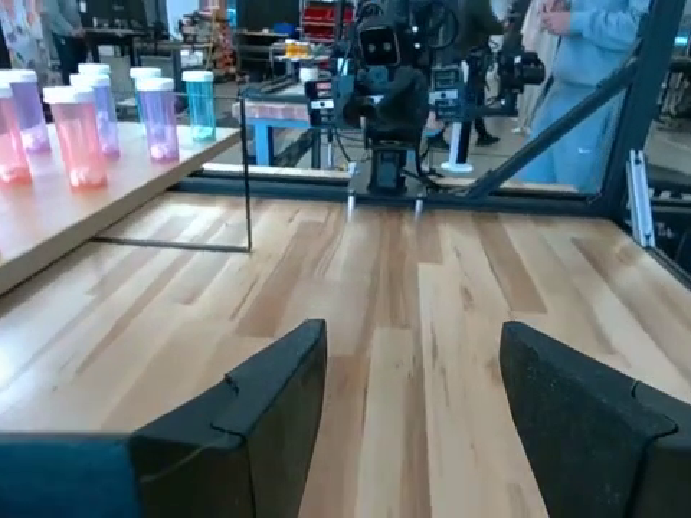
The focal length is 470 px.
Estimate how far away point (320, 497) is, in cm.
28.1
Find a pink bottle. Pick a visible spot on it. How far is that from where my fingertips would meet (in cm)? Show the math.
Where the fingertips would meet: pixel (423, 344), depth ≈ 11.0 cm
Pink bottle: pixel (71, 100), depth ≈ 28.6 cm
Forward = object depth − fingertip depth = 28.6 − 11.0 = 17.6 cm
Right of the fingertips ≈ -20.2 cm
Down from the fingertips ≈ -12.0 cm
Straight-line distance = √(forward² + right² + down²) = √(17.6² + (-20.2)² + (-12.0)²) = 29.4 cm
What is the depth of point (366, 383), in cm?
37.2
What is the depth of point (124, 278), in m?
0.503
